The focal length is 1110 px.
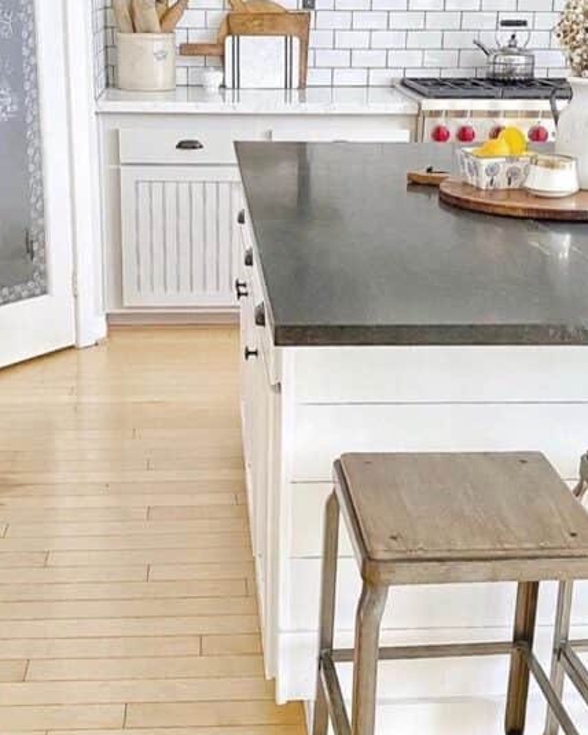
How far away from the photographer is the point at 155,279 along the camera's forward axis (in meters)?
4.52

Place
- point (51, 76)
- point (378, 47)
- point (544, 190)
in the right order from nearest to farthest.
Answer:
point (544, 190) → point (51, 76) → point (378, 47)

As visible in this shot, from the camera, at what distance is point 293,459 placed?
1.97 m

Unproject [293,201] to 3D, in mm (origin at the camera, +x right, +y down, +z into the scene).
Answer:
(-1, -375, 2472)

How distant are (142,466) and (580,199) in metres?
1.57

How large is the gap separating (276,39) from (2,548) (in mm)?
2641

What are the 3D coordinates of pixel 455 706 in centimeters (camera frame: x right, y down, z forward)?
(30, 63, 215)

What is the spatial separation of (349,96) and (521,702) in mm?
2959

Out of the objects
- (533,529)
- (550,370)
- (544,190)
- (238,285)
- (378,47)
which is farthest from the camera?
(378,47)

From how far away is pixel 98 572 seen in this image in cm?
277

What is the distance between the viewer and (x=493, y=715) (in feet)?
7.11

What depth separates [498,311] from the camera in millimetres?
1713

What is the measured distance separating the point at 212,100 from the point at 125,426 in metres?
1.45

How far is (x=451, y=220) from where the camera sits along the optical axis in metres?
2.31

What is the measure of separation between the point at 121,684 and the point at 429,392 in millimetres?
946

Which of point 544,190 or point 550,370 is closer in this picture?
point 550,370

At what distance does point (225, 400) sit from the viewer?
384 centimetres

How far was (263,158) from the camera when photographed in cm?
296

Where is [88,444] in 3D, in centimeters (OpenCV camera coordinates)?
(-64, 24, 348)

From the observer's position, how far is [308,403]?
6.31 ft

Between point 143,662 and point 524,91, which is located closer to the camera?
point 143,662

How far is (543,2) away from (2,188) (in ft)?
8.41

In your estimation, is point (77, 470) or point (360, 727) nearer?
point (360, 727)
